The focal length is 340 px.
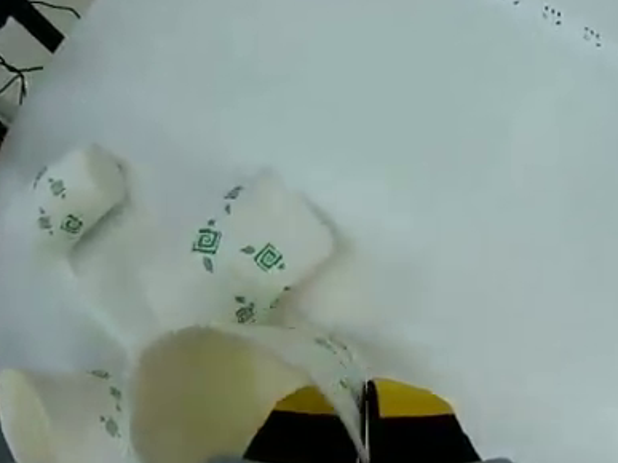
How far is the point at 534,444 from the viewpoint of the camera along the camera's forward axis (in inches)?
5.56

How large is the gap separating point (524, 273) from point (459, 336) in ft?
0.18

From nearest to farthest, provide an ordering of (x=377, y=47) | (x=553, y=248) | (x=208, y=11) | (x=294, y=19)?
(x=553, y=248)
(x=377, y=47)
(x=294, y=19)
(x=208, y=11)

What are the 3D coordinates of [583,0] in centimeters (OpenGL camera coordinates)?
(26.9, 23.7, -19.1)

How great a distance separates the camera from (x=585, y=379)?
142 mm

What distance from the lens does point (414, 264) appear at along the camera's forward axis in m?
0.18

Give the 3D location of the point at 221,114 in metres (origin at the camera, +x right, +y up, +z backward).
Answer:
(-0.067, 0.085, -0.231)

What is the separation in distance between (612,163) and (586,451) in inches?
8.15

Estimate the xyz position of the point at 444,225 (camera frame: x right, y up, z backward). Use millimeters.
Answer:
(78, 3, -182)

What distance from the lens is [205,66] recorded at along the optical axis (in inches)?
9.72

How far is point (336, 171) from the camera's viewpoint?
20.3cm

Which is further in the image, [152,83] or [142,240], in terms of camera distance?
[152,83]

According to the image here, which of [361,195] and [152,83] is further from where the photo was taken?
[152,83]

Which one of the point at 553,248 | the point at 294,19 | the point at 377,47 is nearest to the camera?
the point at 553,248

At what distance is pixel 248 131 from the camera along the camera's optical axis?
22.2cm

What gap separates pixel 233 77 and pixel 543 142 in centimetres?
23.2

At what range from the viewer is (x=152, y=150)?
23.8 centimetres

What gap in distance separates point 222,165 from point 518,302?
20.7 cm

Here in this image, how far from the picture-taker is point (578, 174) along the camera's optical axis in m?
0.17

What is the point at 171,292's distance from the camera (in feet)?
0.68

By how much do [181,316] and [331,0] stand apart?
27.2 cm

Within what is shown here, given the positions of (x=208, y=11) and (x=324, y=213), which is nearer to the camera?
(x=324, y=213)
